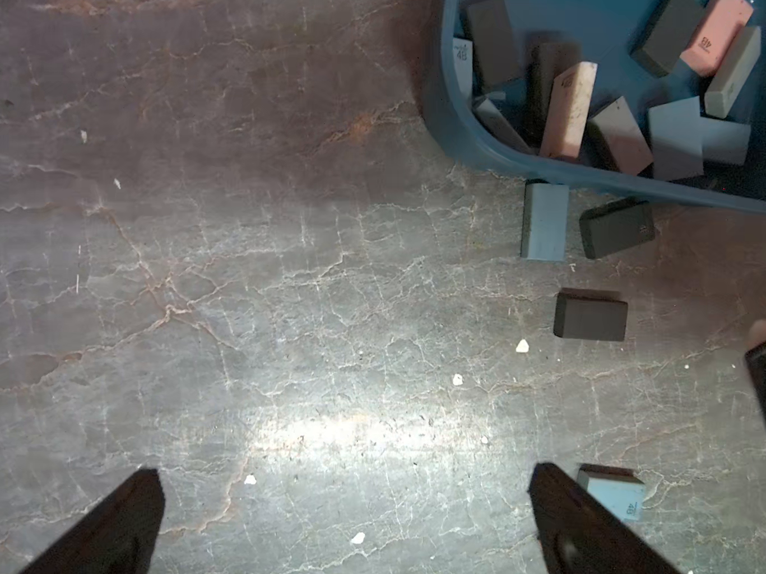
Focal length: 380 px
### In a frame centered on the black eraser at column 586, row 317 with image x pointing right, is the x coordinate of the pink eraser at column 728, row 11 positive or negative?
Positive.

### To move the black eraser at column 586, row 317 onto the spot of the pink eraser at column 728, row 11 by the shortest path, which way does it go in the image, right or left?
Right.

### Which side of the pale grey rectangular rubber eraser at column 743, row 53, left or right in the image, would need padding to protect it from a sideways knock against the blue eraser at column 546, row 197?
Left.

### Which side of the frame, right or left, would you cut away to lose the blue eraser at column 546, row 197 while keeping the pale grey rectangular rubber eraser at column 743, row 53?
Left.

